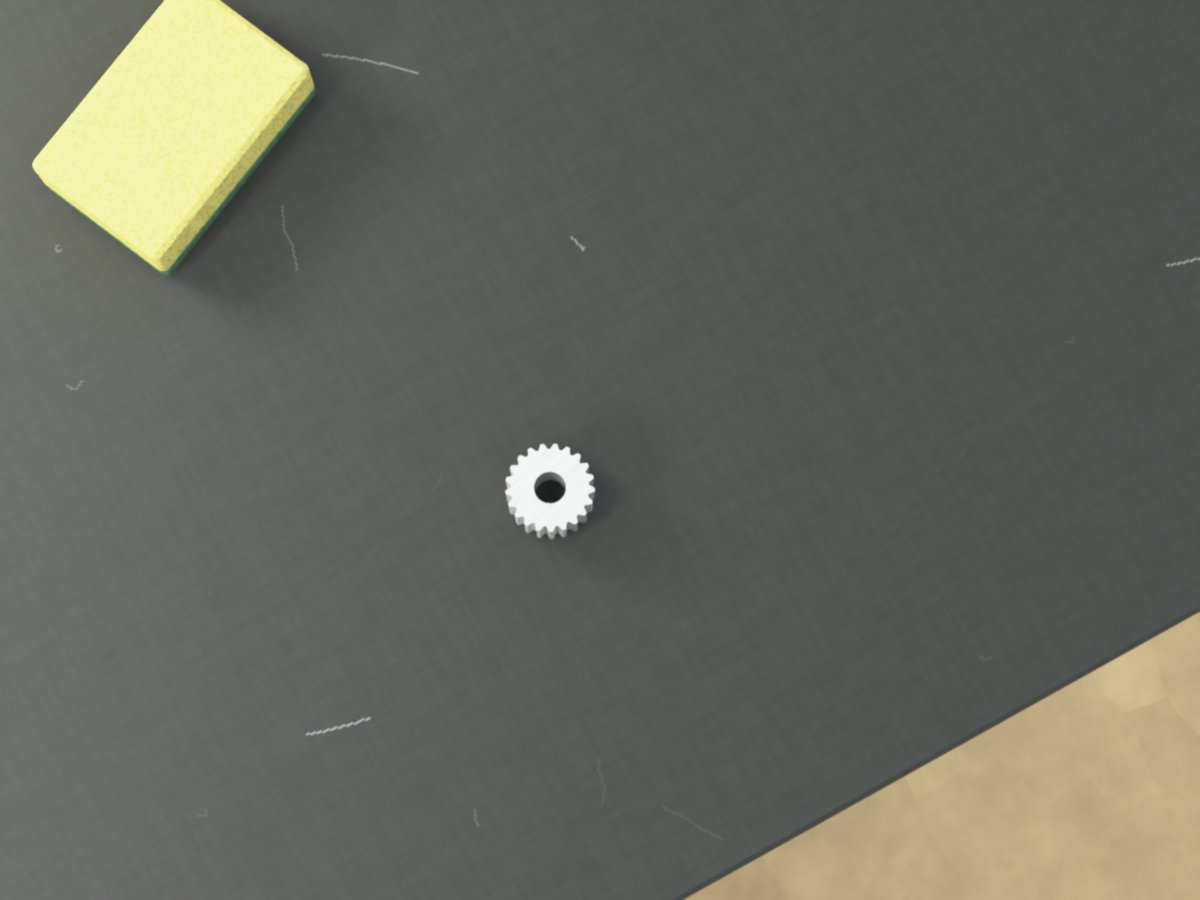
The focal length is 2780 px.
Depth estimate for the sponge @ (175,128), please. Use inches. Just the number.
Answer:
38.6
Is the gear @ (541,472) at less than 50 inches from the camera? Write 1 for yes and 0 for no.
Answer:
1
Guess how far the spot at (129,117) is from the lens. Use inches. Just the number.
Answer:
38.6
is the camera less than 91 inches away from the spot at (200,111)
Write 1 for yes and 0 for no.
Answer:
1
At what distance from the camera does the spot at (673,820) appear? Use inches. Just the number.
Answer:
38.2
From this vantage point, how far off is the spot at (425,56)? Use inches. Just the number.
Answer:
39.9
